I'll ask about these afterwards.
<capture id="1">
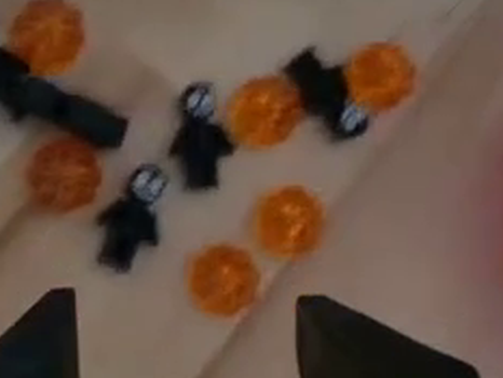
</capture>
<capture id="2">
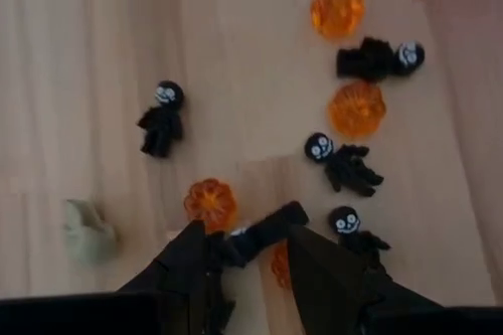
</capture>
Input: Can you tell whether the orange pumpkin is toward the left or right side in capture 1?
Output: left
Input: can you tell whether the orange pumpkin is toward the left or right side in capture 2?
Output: right
